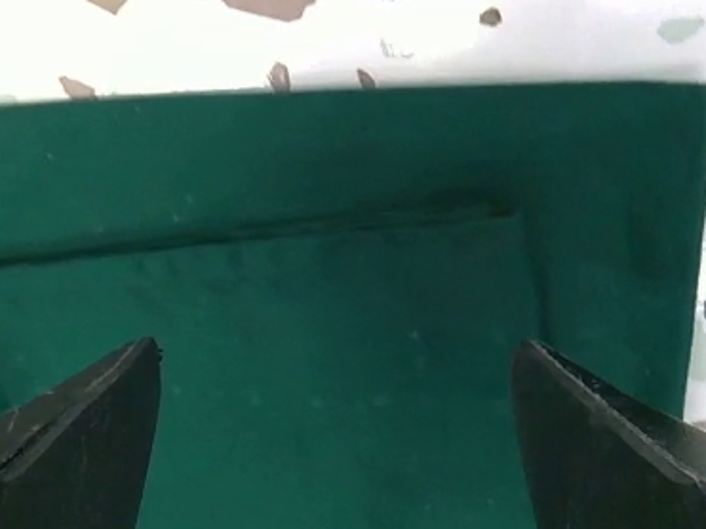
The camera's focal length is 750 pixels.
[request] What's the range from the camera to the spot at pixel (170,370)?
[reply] about 8.1 inches
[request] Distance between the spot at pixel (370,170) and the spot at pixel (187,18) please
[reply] about 2.2 inches
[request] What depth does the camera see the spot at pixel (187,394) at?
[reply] about 8.2 inches
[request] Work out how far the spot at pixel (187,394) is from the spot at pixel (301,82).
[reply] about 3.6 inches
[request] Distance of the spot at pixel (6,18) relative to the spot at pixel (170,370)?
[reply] about 3.9 inches
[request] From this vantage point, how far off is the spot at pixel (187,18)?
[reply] about 6.9 inches
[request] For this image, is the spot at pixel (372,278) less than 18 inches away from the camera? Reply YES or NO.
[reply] YES
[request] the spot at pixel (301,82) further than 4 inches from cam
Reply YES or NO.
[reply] YES
